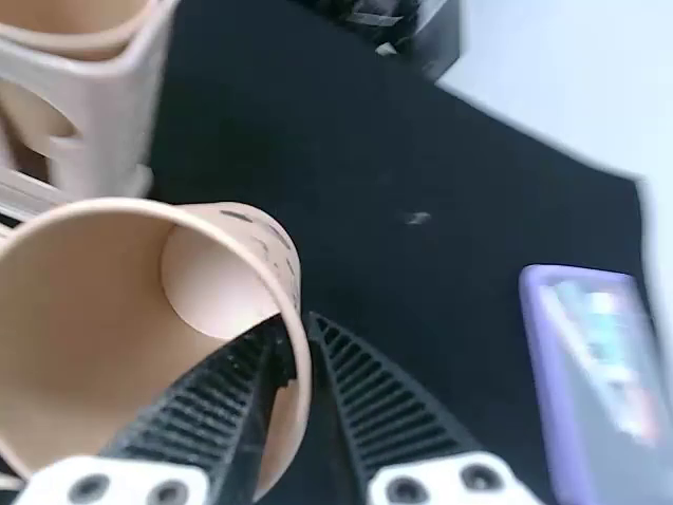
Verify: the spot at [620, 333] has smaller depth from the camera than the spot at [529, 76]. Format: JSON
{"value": true}
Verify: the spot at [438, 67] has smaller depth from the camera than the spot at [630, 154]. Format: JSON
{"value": false}
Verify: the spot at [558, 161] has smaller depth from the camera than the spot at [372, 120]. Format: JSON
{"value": false}
